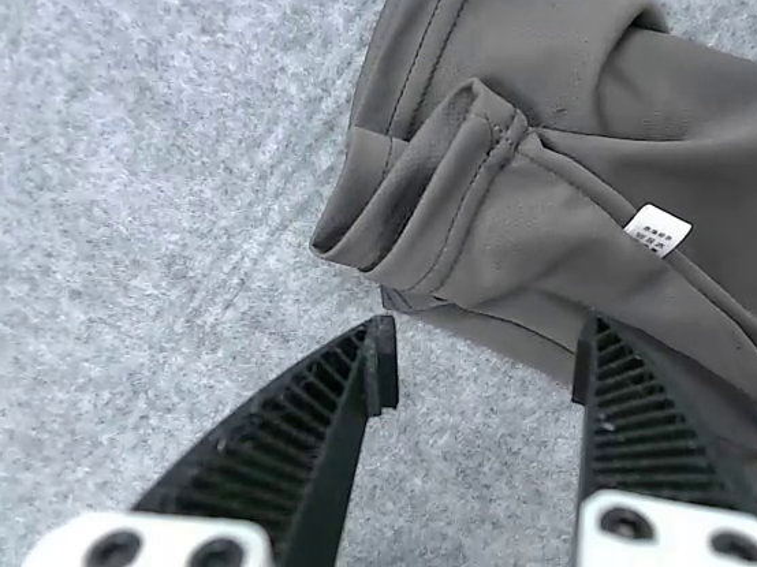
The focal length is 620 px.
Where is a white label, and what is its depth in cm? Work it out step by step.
Pixel: (656, 232)
Edge pixels: (645, 245), (668, 213)
Size in pixels = sqrt((668 - 645)^2 + (245 - 213)^2) = 39 px
Actual size: about 1.1 cm
Distance = focal length * actual size / size in pixels = 620 * 1.1 / 39 = 17.5 cm
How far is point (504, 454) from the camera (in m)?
0.23
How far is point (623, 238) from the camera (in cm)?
16.6
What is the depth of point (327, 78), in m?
0.19
